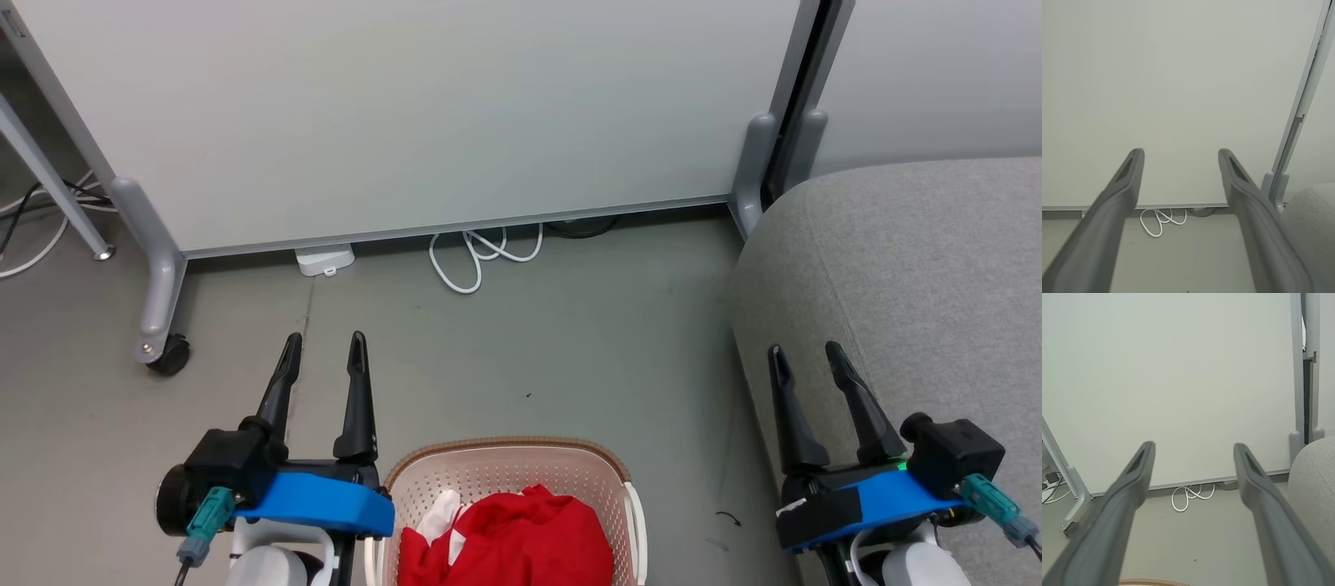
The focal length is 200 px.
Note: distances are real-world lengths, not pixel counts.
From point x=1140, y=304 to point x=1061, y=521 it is 101.3 cm.
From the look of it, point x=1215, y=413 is 72.6 cm from the camera.
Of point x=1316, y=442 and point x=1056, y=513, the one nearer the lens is point x=1316, y=442.
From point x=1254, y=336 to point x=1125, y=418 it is 53.8 cm.
